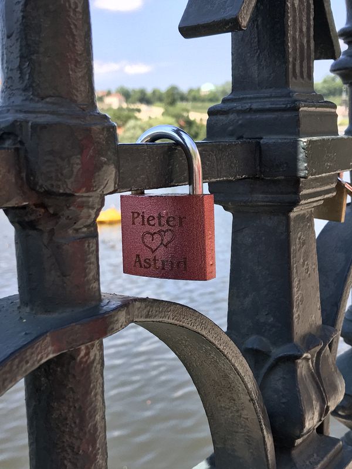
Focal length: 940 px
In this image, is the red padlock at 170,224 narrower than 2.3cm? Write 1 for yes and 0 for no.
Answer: 0
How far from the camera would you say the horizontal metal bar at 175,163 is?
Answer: 41.9cm or so.
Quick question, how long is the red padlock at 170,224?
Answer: I'd say 6.7cm.
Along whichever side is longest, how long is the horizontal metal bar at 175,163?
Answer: Around 6.2cm, longest side.
